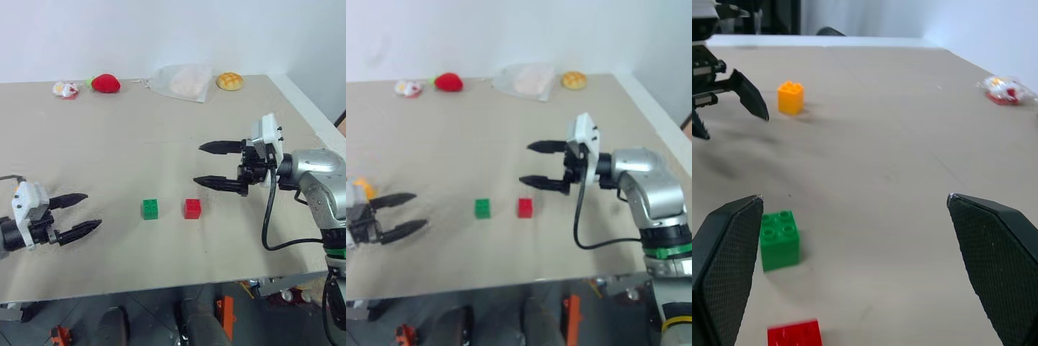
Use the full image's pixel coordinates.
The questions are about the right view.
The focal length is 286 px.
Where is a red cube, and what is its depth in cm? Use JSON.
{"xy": [794, 334], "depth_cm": 16.2}
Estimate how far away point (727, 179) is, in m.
0.310
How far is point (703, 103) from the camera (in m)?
0.338
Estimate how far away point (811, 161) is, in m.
0.352
